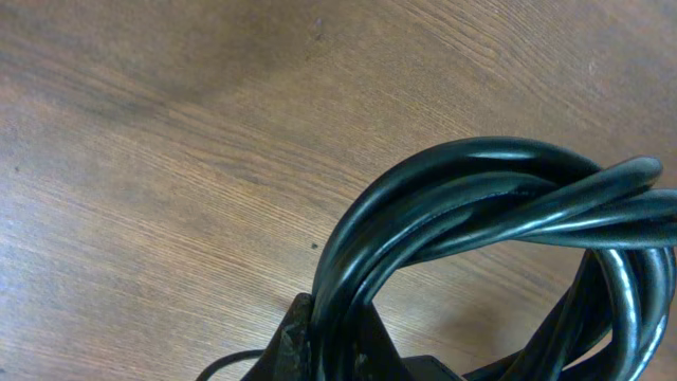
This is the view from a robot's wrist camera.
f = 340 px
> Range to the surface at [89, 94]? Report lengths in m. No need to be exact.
Estimated at 0.23 m.
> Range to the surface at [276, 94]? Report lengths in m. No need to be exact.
Estimated at 0.26 m.
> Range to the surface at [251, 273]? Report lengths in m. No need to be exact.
Estimated at 0.27 m.
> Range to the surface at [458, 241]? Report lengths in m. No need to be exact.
Estimated at 0.08 m.
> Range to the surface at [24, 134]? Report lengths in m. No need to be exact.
Estimated at 0.22 m.
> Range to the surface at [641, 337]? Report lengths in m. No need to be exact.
Estimated at 0.09 m.
